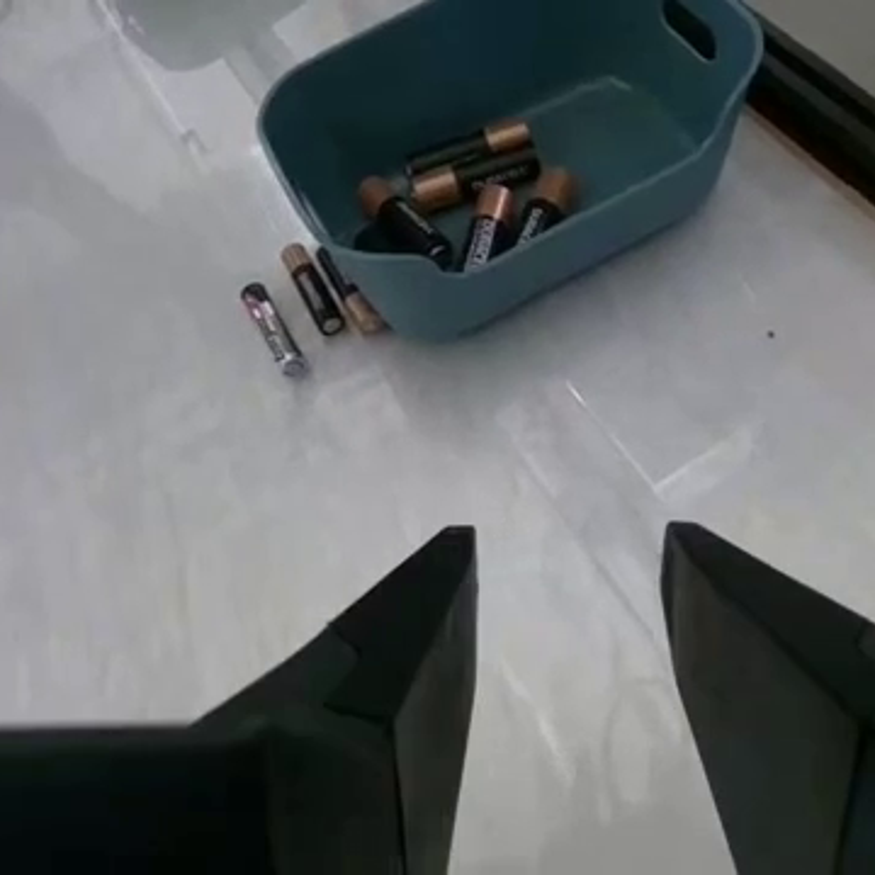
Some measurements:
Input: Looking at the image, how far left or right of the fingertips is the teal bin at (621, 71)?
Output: Looks like 0.038 meters right.
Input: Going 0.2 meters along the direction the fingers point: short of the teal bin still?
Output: Yes
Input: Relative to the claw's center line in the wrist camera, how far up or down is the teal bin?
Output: You need 0.083 meters up.
